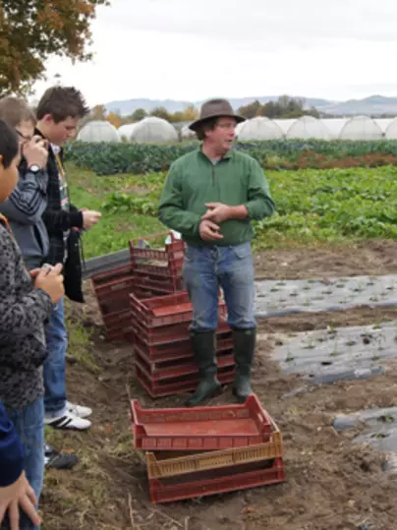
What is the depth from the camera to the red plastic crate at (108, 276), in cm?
609.4
